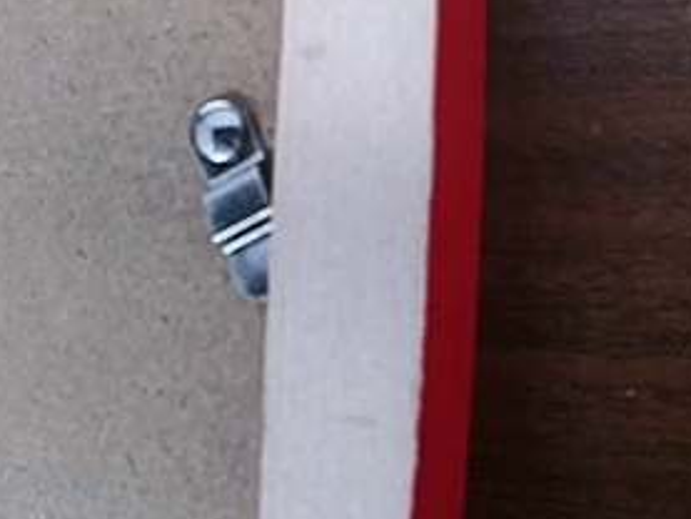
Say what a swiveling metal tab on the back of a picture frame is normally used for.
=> Holding the backing board in place
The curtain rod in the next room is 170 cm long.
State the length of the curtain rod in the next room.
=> The curtain rod in the next room is 170 cm long.
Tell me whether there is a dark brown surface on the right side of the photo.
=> Yes, there is.
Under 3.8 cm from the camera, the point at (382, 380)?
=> No.
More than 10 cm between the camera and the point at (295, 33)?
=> No.
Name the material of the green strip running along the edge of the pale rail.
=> The strip is red, not green; its material isn't clear.
